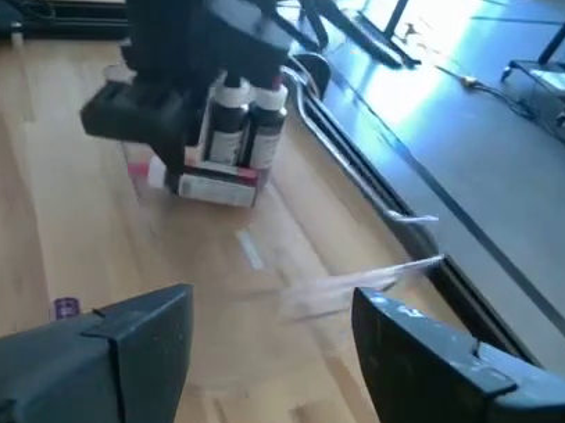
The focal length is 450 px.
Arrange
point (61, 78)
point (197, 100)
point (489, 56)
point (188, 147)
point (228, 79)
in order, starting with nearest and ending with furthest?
point (197, 100) < point (228, 79) < point (188, 147) < point (61, 78) < point (489, 56)

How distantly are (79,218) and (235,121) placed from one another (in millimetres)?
153

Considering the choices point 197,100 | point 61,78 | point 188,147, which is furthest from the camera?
point 61,78

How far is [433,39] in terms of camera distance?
11.165ft

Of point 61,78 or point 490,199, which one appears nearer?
point 61,78

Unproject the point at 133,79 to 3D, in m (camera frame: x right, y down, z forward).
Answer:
(-0.100, -0.089, 0.297)

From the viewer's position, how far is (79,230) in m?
0.352

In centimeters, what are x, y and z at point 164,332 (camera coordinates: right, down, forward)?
(-2.2, 2.2, 8.0)

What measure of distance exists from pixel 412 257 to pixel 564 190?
2379 mm

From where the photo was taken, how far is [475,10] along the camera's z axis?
13.637 ft

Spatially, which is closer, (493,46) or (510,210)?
(510,210)

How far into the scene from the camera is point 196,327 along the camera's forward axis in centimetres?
32.1

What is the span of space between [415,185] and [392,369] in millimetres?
2096

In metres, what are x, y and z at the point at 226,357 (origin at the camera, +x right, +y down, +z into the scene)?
(-0.040, 0.103, 0.312)

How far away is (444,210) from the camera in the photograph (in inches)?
80.10

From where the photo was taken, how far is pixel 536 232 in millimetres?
2105

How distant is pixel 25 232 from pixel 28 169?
0.247ft

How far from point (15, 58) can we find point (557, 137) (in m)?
3.056

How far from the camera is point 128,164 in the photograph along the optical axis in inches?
16.65

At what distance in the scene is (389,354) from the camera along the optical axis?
3.45 inches

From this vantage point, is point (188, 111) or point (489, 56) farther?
point (489, 56)

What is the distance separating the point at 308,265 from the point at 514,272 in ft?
5.717

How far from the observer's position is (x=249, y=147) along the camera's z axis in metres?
0.394
